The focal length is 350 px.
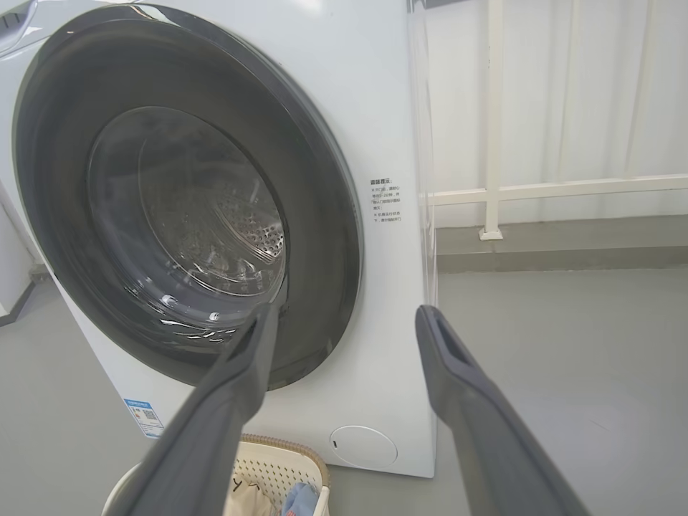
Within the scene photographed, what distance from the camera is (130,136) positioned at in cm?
41.5

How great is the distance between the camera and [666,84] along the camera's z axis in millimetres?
911

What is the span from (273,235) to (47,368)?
102.1 centimetres

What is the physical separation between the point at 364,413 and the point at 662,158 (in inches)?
44.24

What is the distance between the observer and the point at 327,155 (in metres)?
0.315

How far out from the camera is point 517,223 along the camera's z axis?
1224 millimetres

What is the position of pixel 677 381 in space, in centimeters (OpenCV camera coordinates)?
(62.2, 23.0, 64.3)

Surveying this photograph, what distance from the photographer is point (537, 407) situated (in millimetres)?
647

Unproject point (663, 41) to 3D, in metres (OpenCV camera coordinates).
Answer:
(0.820, -0.558, 0.873)

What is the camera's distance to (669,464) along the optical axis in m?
0.513

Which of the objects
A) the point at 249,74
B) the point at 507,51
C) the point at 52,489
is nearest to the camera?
the point at 249,74

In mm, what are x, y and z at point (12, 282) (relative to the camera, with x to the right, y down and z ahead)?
(-1441, 108, 1441)

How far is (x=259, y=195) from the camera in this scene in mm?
419

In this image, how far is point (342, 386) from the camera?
485 mm

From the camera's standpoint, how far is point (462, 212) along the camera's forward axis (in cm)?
119.4

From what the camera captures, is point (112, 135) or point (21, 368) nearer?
point (112, 135)

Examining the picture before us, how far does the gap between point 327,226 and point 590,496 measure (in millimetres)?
542

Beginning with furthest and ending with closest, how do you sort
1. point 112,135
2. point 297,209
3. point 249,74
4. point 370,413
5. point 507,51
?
point 507,51 → point 370,413 → point 112,135 → point 297,209 → point 249,74

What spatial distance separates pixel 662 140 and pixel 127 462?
60.01 inches

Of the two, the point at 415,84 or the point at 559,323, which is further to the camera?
the point at 559,323

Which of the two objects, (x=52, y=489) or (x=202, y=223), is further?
(x=52, y=489)

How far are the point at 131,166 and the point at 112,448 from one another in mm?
594

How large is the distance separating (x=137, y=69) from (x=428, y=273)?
1.227 ft
